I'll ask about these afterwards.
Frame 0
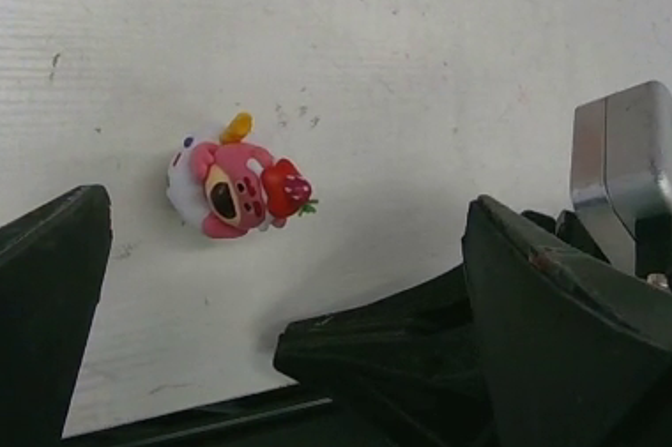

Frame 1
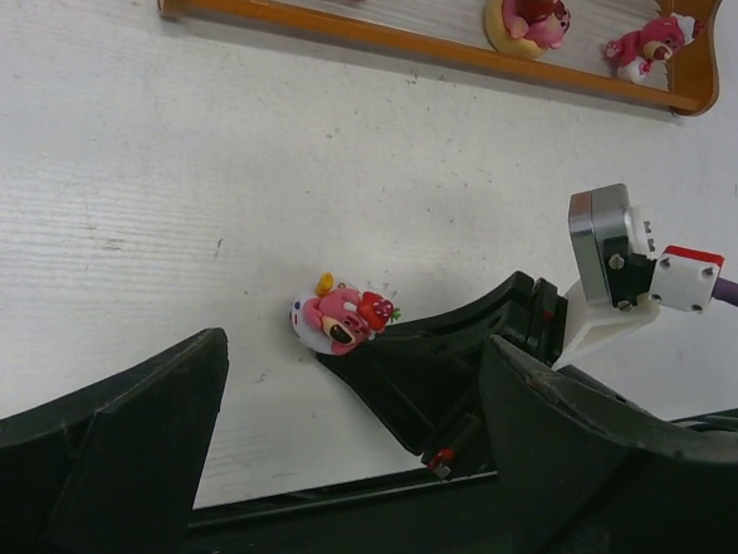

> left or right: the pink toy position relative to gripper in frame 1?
right
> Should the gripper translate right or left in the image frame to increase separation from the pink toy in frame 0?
right
